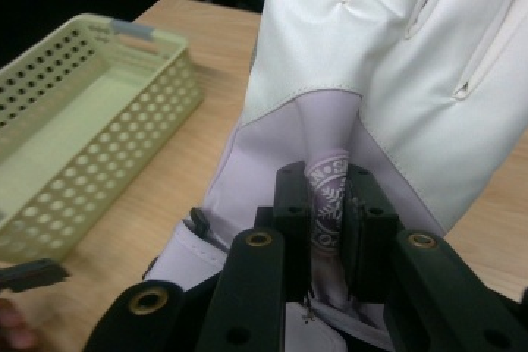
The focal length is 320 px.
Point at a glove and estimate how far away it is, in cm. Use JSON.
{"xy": [399, 87], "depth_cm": 10.3}
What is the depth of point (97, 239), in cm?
33.3
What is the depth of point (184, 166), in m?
0.371
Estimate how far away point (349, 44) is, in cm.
9.3
